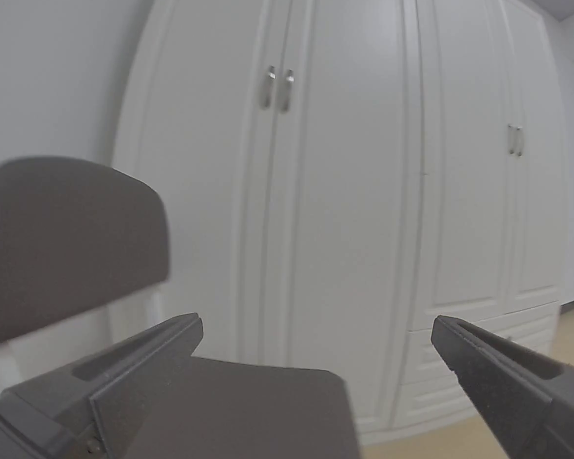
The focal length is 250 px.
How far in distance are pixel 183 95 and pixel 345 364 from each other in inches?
31.73

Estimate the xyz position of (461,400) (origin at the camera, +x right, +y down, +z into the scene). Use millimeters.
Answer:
(585, 627, 692)

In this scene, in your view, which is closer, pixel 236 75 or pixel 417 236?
pixel 236 75

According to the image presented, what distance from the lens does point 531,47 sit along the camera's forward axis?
59.0 centimetres

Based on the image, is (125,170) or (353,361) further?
(353,361)

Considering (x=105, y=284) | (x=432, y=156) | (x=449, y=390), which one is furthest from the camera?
(x=449, y=390)

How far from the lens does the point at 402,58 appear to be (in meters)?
0.573

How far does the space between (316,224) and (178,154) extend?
1.203ft

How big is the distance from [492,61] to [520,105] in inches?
7.51

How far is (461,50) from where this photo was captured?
0.579m

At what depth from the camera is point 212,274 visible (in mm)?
598

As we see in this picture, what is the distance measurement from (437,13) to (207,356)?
123.7 cm

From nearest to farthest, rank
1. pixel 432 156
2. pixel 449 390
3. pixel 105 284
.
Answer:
pixel 105 284, pixel 432 156, pixel 449 390

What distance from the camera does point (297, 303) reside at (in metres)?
0.619

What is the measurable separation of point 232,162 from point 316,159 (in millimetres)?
198

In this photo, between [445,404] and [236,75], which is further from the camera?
[445,404]

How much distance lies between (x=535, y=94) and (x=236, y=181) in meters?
1.137

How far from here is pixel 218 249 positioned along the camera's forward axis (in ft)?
1.947

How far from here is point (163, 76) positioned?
0.541 m

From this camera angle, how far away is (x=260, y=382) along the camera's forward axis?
449 mm

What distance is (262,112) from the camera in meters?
0.568

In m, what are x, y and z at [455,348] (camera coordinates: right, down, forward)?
(0.057, 0.044, 0.075)

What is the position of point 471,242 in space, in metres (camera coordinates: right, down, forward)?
(0.538, 0.051, 0.639)
